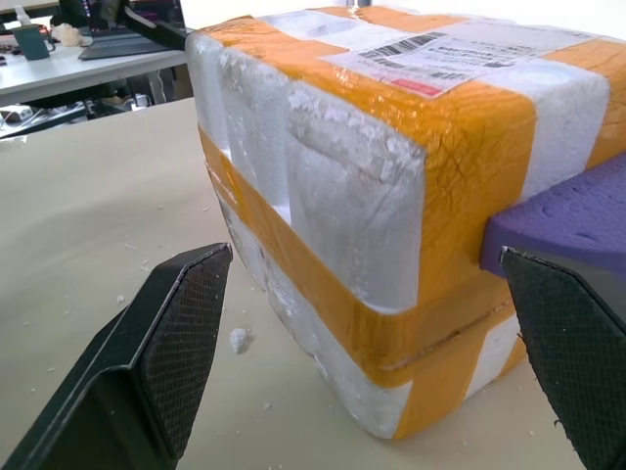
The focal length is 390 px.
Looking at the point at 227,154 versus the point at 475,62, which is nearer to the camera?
the point at 475,62

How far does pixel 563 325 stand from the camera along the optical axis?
0.075 m

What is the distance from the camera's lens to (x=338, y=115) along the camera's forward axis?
11.6 cm

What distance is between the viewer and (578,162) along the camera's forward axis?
0.462 ft

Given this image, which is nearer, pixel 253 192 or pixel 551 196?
pixel 551 196

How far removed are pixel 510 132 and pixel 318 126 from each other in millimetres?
57

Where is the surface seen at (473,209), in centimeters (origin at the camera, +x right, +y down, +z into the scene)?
(5.1, -0.8, 12.1)

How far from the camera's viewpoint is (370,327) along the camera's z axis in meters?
0.149

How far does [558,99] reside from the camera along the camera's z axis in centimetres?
11.9

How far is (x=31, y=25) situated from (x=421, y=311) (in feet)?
4.809

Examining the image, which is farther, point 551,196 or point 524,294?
point 551,196

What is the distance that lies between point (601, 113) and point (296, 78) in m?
0.106

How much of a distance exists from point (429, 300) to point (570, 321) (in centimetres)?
6.7

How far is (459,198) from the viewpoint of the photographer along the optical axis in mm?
114

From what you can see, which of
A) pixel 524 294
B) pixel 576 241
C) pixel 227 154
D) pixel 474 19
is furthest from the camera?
pixel 227 154

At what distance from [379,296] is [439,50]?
0.102 meters

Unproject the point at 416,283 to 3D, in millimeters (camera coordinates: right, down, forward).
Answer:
(35, 17, 128)

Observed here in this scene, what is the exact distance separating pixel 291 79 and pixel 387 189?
0.210ft

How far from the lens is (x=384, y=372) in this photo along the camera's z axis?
16.2 cm

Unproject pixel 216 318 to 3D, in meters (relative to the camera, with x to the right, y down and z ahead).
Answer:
(-0.022, 0.020, 0.089)

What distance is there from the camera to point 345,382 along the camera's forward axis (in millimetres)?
210

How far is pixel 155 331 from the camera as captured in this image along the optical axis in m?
0.062

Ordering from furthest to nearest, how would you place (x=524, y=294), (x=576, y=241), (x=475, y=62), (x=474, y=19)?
(x=474, y=19)
(x=475, y=62)
(x=576, y=241)
(x=524, y=294)
